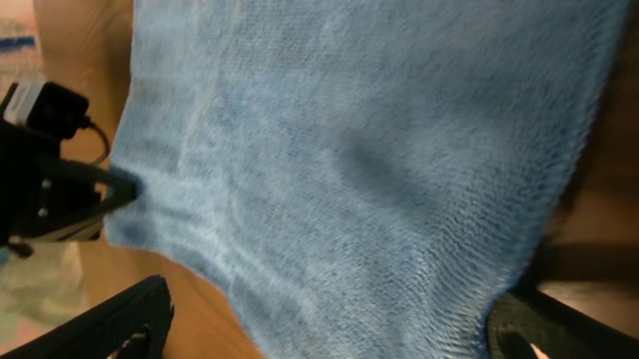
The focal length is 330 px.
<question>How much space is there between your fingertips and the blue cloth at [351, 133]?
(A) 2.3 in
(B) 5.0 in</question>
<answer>(A)</answer>
